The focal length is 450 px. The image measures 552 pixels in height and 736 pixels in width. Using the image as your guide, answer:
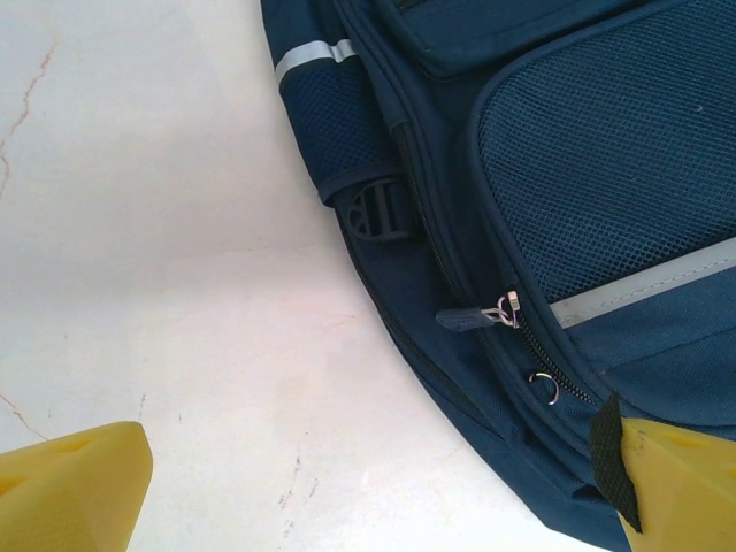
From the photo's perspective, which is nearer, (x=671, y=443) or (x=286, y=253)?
(x=671, y=443)

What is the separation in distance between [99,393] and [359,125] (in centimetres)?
20.0

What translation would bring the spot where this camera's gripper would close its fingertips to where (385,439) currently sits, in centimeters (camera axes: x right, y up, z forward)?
(0.7, -5.5, 14.9)

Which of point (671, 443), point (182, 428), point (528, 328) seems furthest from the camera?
point (182, 428)

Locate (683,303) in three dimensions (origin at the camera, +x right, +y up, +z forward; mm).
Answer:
(114, -11, 162)

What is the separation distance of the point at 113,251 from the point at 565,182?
0.238 meters

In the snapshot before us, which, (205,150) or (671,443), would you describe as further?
(205,150)

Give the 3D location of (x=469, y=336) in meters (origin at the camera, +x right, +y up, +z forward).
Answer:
(0.047, -0.029, 0.210)

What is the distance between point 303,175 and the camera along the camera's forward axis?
10.53 inches

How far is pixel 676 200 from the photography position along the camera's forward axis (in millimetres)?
172

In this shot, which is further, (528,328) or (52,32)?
(52,32)

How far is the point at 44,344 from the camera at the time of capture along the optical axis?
246 millimetres

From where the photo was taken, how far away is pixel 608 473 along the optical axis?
0.301ft

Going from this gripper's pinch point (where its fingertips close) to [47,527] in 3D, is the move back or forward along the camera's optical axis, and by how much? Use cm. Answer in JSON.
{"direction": "back", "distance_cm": 2.7}

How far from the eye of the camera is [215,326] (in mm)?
251

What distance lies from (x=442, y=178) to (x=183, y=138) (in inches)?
6.43

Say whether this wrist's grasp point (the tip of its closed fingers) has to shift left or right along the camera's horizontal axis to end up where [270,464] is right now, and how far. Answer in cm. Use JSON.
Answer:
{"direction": "left", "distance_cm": 5.4}

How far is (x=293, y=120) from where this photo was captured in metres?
0.248

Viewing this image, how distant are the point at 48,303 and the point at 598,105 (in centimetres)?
29.3

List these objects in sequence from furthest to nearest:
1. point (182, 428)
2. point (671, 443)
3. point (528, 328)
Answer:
point (182, 428) → point (528, 328) → point (671, 443)

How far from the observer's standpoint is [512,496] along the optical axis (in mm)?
240

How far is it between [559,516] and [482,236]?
0.148 m

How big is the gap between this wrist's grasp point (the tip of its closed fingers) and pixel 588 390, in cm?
10.9

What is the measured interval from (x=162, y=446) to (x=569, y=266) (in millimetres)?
219

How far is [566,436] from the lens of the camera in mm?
183

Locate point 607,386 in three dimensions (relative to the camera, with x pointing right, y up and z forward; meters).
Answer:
(0.087, -0.041, 0.163)

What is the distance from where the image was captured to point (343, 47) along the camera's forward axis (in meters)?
0.241
